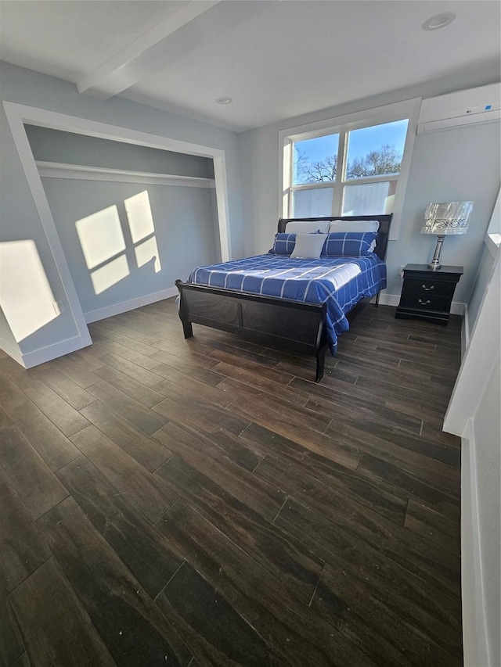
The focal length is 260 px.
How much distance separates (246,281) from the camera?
2.43 meters

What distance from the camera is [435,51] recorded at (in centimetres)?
228

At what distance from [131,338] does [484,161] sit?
4282 mm

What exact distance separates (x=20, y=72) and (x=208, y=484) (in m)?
3.47

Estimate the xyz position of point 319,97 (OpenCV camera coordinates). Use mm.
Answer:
(805, -2749, 3074)

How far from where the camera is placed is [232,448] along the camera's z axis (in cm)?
155

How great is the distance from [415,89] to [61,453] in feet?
15.3

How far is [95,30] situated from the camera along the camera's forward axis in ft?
5.97

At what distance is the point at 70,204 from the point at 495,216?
15.7ft

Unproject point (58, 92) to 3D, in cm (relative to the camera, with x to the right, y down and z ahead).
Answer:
(-174, -218, 239)

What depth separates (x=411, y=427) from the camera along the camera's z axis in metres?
1.63

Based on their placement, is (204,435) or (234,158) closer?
(204,435)

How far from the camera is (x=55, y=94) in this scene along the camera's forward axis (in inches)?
93.7

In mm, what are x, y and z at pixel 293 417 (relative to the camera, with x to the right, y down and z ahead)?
(284, 563, 1760)

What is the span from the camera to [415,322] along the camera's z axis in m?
3.10

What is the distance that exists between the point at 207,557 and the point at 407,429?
1.30 meters

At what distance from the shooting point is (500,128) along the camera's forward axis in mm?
2623

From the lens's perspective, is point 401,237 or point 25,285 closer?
point 25,285

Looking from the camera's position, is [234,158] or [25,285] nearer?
[25,285]

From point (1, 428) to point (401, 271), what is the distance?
4199mm

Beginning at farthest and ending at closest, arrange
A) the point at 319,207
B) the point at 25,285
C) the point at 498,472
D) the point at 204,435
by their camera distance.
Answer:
the point at 319,207
the point at 25,285
the point at 204,435
the point at 498,472

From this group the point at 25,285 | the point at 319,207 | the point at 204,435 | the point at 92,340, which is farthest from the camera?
the point at 319,207

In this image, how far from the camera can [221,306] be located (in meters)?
2.59
